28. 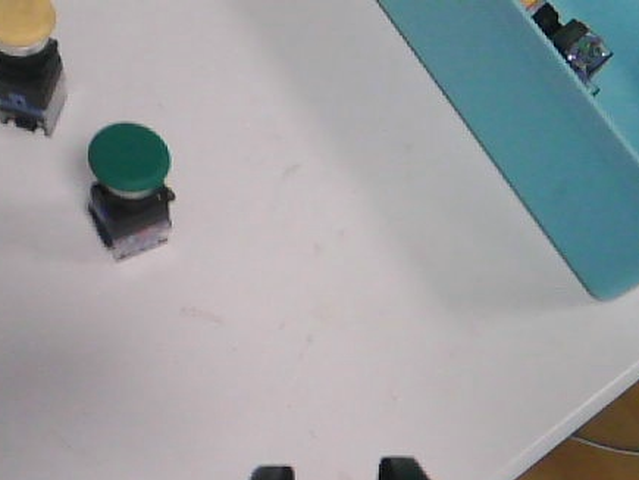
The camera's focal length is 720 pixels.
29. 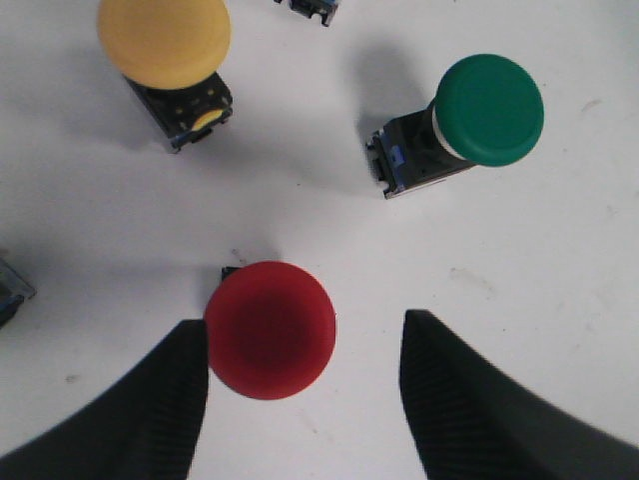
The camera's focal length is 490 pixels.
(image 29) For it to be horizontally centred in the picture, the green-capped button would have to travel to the left.
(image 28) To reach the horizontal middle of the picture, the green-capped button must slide right.
